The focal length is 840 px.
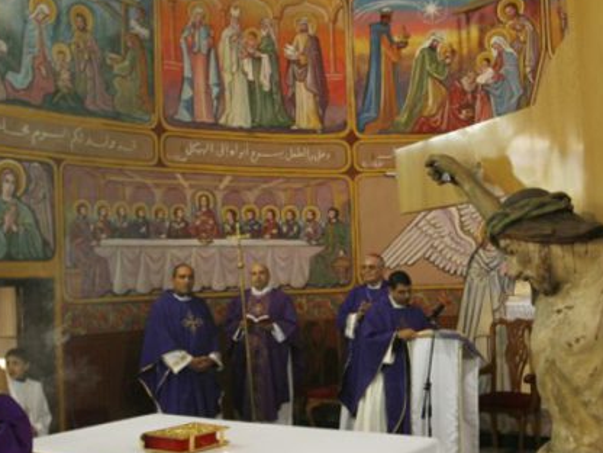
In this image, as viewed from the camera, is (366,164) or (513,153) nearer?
(513,153)

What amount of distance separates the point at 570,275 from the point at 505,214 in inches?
7.9

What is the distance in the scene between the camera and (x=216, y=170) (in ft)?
32.8

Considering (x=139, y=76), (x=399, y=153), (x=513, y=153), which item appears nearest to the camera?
(x=513, y=153)

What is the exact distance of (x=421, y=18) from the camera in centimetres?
1090

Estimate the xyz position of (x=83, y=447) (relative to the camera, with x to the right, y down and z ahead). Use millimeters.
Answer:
(-1077, 1096, 4244)

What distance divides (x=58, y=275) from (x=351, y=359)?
2981 millimetres

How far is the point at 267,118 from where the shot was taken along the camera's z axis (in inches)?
410

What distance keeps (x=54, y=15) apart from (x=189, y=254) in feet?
9.56

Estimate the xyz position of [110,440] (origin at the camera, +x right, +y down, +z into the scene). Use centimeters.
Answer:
(-98, 111, 442)

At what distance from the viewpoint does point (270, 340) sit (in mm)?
9072

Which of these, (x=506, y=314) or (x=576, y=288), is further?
(x=506, y=314)

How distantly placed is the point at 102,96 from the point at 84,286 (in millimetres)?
2018

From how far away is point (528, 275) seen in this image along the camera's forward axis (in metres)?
1.85

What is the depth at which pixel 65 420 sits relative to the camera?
8.22 metres

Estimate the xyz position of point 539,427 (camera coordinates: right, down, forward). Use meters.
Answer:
(2.35, 1.98, 8.12)

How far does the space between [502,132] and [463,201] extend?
0.22 metres

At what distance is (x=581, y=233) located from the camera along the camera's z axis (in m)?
1.79

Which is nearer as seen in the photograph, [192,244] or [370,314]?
[370,314]

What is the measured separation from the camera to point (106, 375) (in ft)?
28.4

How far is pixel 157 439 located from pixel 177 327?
456 centimetres

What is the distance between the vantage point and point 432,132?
10.8m

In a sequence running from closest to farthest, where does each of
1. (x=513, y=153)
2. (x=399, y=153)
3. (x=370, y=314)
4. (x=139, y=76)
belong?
(x=513, y=153), (x=399, y=153), (x=370, y=314), (x=139, y=76)
